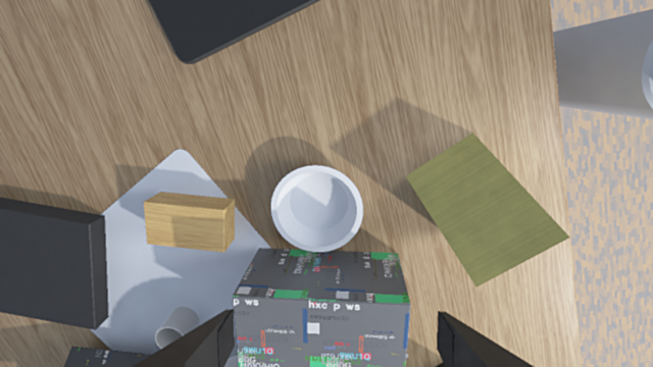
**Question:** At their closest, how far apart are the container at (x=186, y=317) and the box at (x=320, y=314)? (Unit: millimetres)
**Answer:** 70 millimeters

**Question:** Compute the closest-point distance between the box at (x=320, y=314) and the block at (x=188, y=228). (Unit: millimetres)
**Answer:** 25 millimeters

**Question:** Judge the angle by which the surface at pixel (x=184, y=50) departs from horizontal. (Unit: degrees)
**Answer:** 0°

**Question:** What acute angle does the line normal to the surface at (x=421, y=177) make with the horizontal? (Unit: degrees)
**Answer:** 37°

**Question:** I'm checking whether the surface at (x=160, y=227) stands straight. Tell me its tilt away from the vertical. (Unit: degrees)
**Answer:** 90°

